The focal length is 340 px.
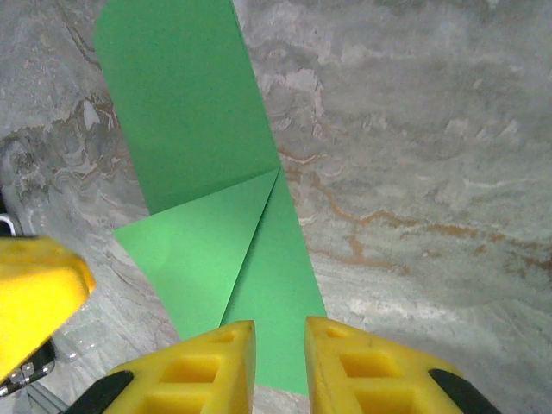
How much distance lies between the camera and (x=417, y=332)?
4.21 inches

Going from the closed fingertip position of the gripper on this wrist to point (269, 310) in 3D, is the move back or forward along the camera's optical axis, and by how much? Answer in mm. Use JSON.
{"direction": "forward", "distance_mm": 55}

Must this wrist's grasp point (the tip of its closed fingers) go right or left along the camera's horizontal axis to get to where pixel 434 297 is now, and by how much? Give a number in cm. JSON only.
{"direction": "right", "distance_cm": 4.6}

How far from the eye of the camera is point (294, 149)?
0.121 metres

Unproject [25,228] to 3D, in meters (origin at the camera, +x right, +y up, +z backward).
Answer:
(-0.283, -0.023, -0.375)

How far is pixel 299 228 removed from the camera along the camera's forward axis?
127 mm

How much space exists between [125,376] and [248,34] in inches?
4.47

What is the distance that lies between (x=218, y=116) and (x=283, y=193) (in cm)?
4.4

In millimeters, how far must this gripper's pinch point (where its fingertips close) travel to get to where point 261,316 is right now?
61

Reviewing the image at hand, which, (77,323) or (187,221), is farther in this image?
(77,323)

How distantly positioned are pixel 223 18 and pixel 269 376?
0.156 metres

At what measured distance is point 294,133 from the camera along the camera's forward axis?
0.391ft

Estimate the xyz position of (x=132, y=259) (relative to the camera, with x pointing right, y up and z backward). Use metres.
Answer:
(-0.096, -0.034, -0.223)

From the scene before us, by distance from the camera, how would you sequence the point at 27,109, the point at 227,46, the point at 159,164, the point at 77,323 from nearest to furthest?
the point at 227,46 → the point at 159,164 → the point at 27,109 → the point at 77,323

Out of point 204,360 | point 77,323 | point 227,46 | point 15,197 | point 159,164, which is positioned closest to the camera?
point 204,360

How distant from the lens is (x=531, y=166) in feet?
0.259

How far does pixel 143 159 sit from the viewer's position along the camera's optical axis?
18.6 centimetres

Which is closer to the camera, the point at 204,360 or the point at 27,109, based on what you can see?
the point at 204,360

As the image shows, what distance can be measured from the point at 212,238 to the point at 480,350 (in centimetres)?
11.3

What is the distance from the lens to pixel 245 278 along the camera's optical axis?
15.4 cm

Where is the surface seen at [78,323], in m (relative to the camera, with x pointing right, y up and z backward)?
(-0.196, -0.114, -0.330)

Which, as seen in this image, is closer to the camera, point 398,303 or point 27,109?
point 398,303

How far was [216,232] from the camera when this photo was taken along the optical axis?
158 millimetres

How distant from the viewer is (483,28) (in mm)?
79

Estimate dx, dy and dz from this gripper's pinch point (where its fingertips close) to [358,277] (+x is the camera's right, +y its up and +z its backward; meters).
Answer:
(0.027, 0.011, -0.023)

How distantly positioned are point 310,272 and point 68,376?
42.4 centimetres

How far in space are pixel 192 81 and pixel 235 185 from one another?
0.049 meters
